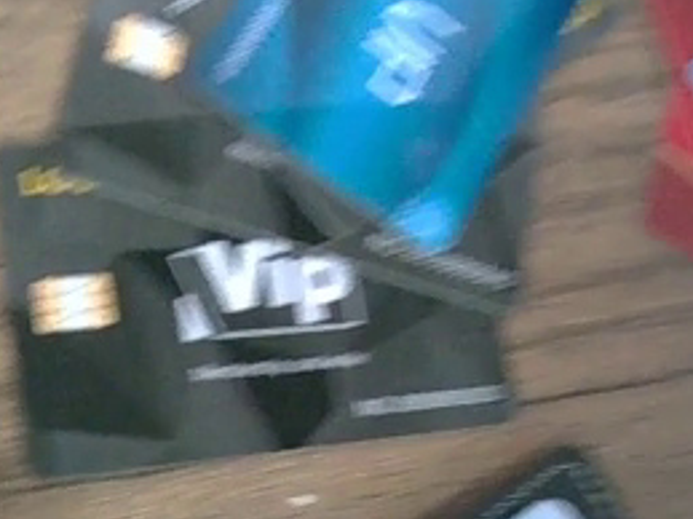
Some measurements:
Measured from the camera, the point at x=335, y=504 is 7 in away.
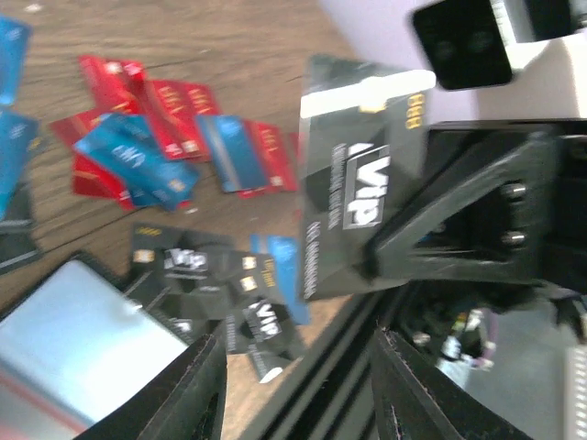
Measured from the camera, the point at x=573, y=354 is 24 in away.
